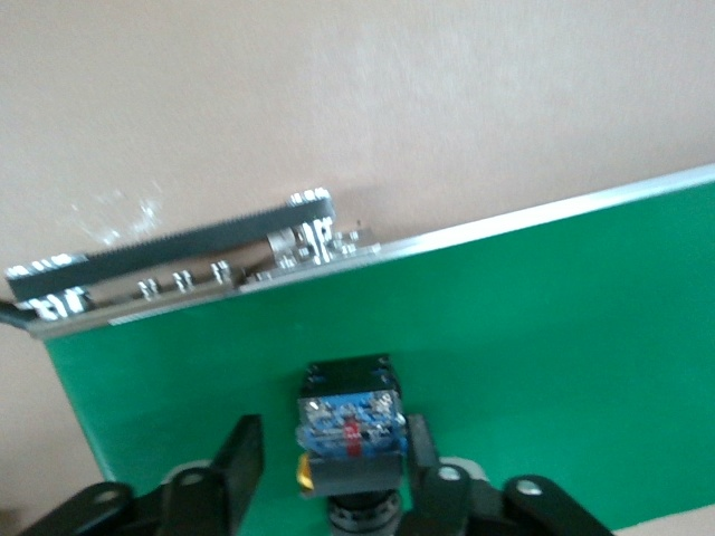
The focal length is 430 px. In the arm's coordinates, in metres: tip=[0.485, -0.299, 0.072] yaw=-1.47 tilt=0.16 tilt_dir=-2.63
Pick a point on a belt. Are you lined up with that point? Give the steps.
Belt: at (535, 359)
Where the gripper would land: (333, 436)
Offset right in the image ~ 0.082 m
Offset up in the image ~ 0.023 m
Image right, in the arm's axes = (cos(yaw), sin(yaw)) = (cos(-1.47), sin(-1.47)) = (0.101, -0.995)
Image up, in the arm's axes = (-sin(yaw), cos(yaw)) = (0.995, 0.101)
Move = offset right * image right + offset up * image up = 0.082 * (0.101, -0.995) + 0.023 * (0.995, 0.101) = (0.031, -0.079) m
Target = tip + move = (0.485, -0.299) + (0.031, -0.079) = (0.516, -0.378) m
Length of the move = sqrt(0.031**2 + (-0.079)**2) = 0.085 m
Lined up (within 0.02 m)? 0.085 >= 0.02, so no
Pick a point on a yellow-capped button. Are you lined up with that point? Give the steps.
Yellow-capped button: at (305, 471)
Where the gripper would land: (333, 436)
Offset right in the image ~ -0.010 m
Offset up in the image ~ -0.003 m
Image right, in the arm's axes = (cos(yaw), sin(yaw)) = (cos(-1.47), sin(-1.47)) = (0.101, -0.995)
Image up, in the arm's axes = (-sin(yaw), cos(yaw)) = (0.995, 0.101)
Move = offset right * image right + offset up * image up = -0.010 * (0.101, -0.995) + (-0.003) * (0.995, 0.101) = (-0.004, 0.010) m
Target = tip + move = (0.485, -0.299) + (-0.004, 0.010) = (0.481, -0.289) m
Length of the move = sqrt((-0.004)**2 + 0.010**2) = 0.011 m
Lined up (within 0.02 m)? 0.011 < 0.02, so yes
